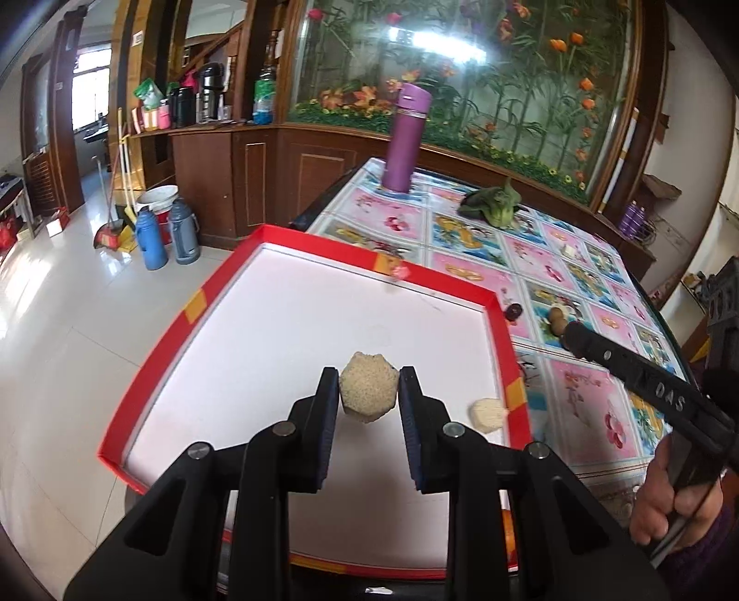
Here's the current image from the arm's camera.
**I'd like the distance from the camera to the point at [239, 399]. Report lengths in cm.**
16.7 cm

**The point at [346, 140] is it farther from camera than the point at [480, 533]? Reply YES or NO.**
YES

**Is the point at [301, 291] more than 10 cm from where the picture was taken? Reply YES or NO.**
YES

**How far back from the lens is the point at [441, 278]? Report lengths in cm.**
28.4 cm

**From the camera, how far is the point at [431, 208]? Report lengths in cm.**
50.2 cm

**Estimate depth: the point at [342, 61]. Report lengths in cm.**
99.3 cm

